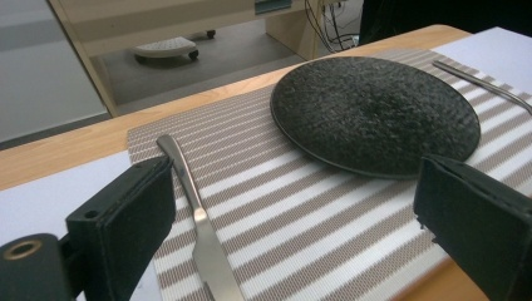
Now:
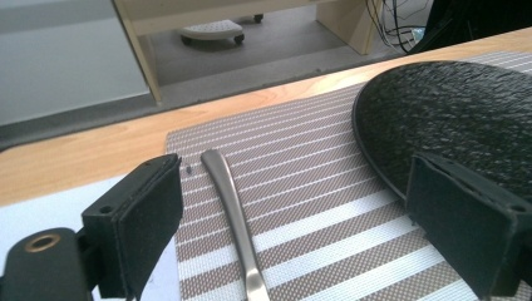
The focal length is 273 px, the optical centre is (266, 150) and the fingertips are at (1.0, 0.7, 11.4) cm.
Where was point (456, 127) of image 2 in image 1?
[348, 102]
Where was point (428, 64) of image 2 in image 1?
[330, 60]
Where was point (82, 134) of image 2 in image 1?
[49, 139]
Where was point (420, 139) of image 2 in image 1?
[322, 113]
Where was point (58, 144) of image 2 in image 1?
[28, 149]
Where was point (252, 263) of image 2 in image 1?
[198, 205]
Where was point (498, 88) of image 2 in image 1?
[382, 74]
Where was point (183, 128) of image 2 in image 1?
[141, 125]
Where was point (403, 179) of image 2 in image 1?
[307, 139]
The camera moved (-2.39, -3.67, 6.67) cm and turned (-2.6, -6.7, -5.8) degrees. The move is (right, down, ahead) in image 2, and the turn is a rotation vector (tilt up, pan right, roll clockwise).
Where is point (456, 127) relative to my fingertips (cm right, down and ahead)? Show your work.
Match in image 1: (348, 102)
Lens distortion: small
With the camera's turn undone = (348, 102) rotated by (2.6, 6.7, 5.8) degrees = (391, 97)
Shift in x = 391 - 456 = -65 px
Pixels from centre = 391 - 266 = 125 px
Depth = (focal length * move right - pixels from centre * move ahead) / shift = (273 * (-2.39) - 125 * 6.67) / (-65) = (-652.47 - 833.75) / (-65) = -1486.22 / (-65) = 22.9 cm
Right of the camera = (x - centre x) * depth / focal length = (456 - 266) * 22.9 / 273 = 15.9 cm
Down from the camera = (y - centre y) * depth / focal length = (127 - 150) * 22.9 / 273 = -1.9 cm
From the fingertips = (right, down, depth) - fingertips = (15.9, -1.9, 22.9) - (1.0, 0.7, 11.4) = (14.9, -2.6, 11.5) cm
Would the fingertips close on that exact spot? no
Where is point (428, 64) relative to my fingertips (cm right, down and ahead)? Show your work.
Match in image 1: (330, 60)
Lens distortion: small
With the camera's turn undone = (330, 60) rotated by (2.6, 6.7, 5.8) degrees = (376, 51)
Shift in x = 376 - 428 = -52 px
Pixels from centre = 376 - 266 = 110 px
Depth = (focal length * move right - pixels from centre * move ahead) / shift = (273 * (-2.39) - 110 * 6.67) / (-52) = (-652.47 - 733.7) / (-52) = -1386.17 / (-52) = 26.7 cm
Right of the camera ~ 16.0 cm
Down from the camera ~ -8.5 cm
From the fingertips = (right, down, depth) - fingertips = (16.0, -8.5, 26.7) - (1.0, 0.7, 11.4) = (15.0, -9.2, 15.3) cm
Would the fingertips close on that exact spot? no
